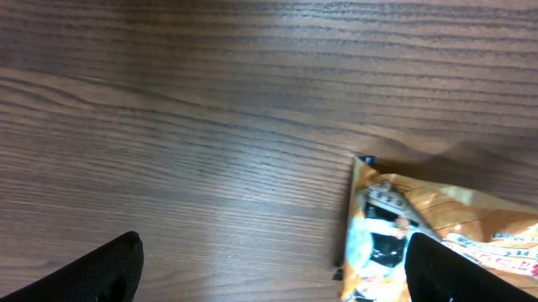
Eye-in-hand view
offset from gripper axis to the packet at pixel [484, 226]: Right 12.9 centimeters, then down 3.9 centimeters
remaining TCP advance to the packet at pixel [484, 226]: 5.5 centimeters
